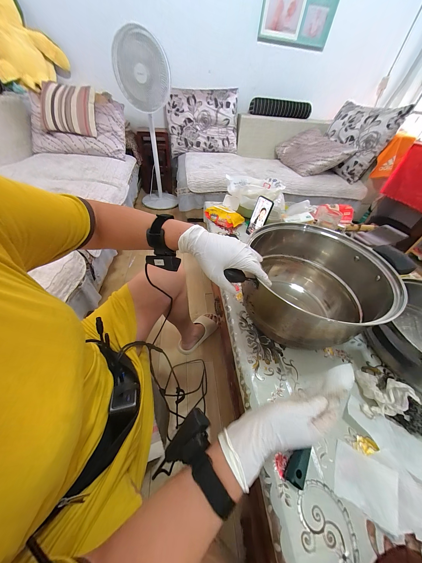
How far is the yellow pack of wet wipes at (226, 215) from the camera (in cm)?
83.0
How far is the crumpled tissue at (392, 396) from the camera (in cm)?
36.4
